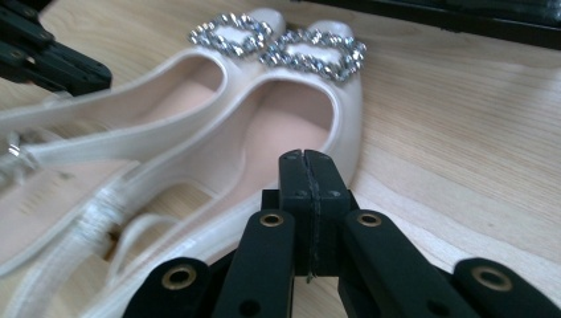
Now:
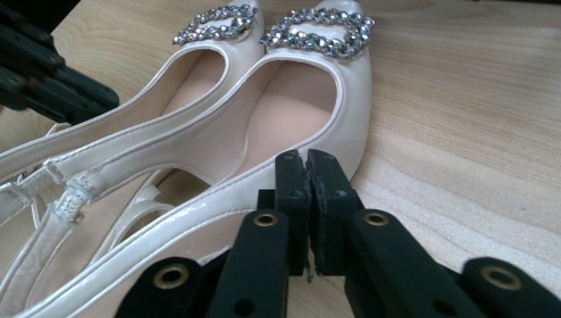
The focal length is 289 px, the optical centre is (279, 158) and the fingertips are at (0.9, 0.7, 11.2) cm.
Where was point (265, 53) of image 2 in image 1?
[264, 71]
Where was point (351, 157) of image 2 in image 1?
[343, 172]
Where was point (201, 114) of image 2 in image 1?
[206, 130]
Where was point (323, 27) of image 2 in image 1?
[319, 49]
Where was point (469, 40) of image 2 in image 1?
[449, 69]
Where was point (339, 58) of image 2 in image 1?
[335, 81]
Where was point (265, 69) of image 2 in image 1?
[263, 86]
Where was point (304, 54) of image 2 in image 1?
[303, 76]
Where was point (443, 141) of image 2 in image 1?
[425, 160]
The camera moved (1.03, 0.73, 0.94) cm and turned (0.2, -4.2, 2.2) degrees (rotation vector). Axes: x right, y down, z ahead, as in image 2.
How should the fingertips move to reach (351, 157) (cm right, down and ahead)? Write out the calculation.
Same point in image 1: (343, 172)
Lens distortion: small
With the camera's turn undone = (343, 172) rotated by (-0.2, 4.2, -2.2) degrees = (366, 170)
Disparity in x = 366 - 351 = 15 px
Pixels from centre = 366 - 279 = 87 px
Depth = (focal length × move right - pixels from centre × move ahead) / disparity = (289 × 1.03 - 87 × 0.94) / 15 = (297.67 - 81.78) / 15 = 215.89 / 15 = 14.4 cm
Right of the camera = (x - centre x) × depth / focal length = (351 - 279) × 14.4 / 289 = 3.6 cm
Down from the camera = (y - centre y) × depth / focal length = (157 - 158) × 14.4 / 289 = 0.0 cm
From the fingertips = (right, down, depth) - fingertips = (3.6, 0.0, 14.4) - (0.9, 0.7, 11.2) = (2.7, -0.7, 3.2) cm
Between the fingers? no
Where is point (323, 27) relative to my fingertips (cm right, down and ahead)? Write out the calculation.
Same point in image 1: (319, 49)
Lens distortion: small
With the camera's turn undone = (319, 49) rotated by (-0.2, 4.2, -2.2) degrees = (337, 47)
Disparity in y = 47 - 27 = 20 px
Pixels from centre = 47 - 158 = -111 px
Depth = (focal length × move down - pixels from centre × move ahead) / disparity = (289 × 0.73 - (-111) × 0.94) / 20 = (210.97 - (-104.34)) / 20 = 315.31 / 20 = 15.8 cm
Right of the camera = (x - centre x) × depth / focal length = (323 - 279) × 15.8 / 289 = 2.4 cm
Down from the camera = (y - centre y) × depth / focal length = (27 - 158) × 15.8 / 289 = -7.2 cm
From the fingertips = (right, down, depth) - fingertips = (2.4, -7.2, 15.8) - (0.9, 0.7, 11.2) = (1.5, -7.9, 4.6) cm
Between the fingers? no
